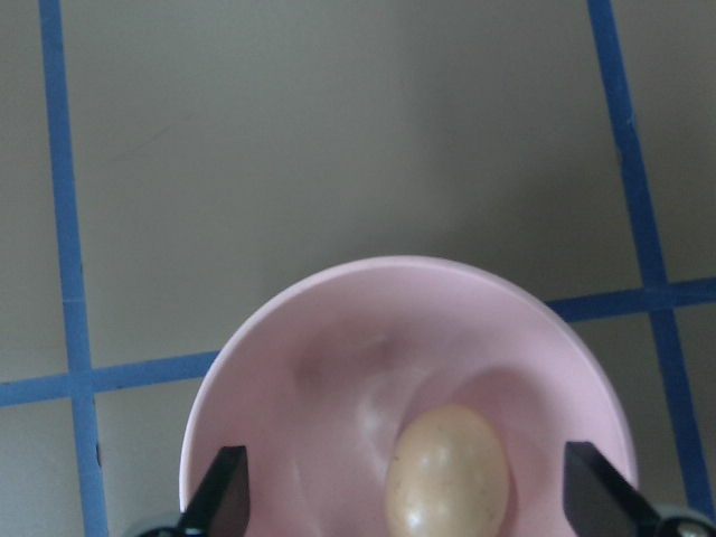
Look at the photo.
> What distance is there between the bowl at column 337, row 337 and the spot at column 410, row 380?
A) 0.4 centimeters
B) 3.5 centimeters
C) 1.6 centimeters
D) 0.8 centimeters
B
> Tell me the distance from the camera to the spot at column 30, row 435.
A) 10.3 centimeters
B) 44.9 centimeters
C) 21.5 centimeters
C
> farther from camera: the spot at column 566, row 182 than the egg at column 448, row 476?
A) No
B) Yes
B
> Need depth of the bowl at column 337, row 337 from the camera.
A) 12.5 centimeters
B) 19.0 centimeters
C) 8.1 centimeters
B
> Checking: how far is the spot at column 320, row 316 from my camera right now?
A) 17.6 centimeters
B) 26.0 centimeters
A
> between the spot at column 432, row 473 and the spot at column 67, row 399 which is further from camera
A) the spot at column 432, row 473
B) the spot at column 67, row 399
B
